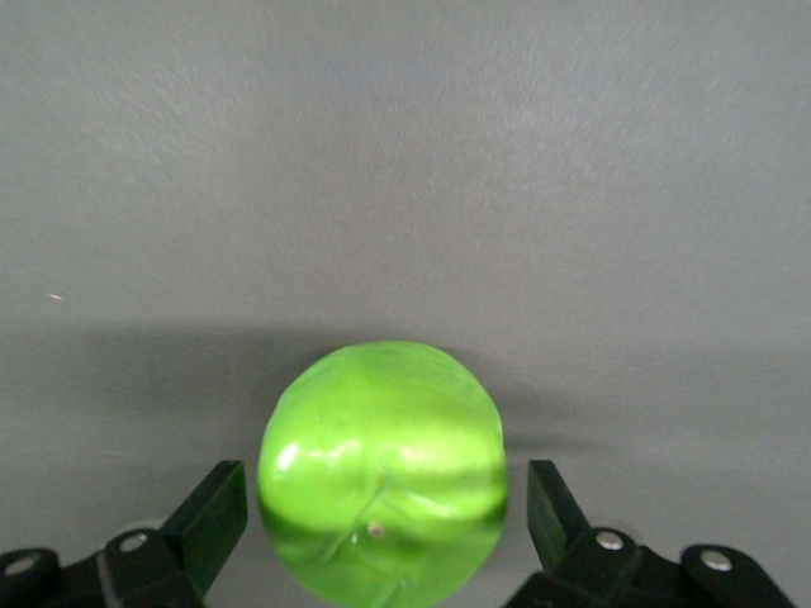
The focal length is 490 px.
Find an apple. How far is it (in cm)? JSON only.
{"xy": [382, 481], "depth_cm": 12.2}
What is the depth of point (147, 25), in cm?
17.2
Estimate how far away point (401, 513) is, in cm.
12.2
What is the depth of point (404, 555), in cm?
12.5
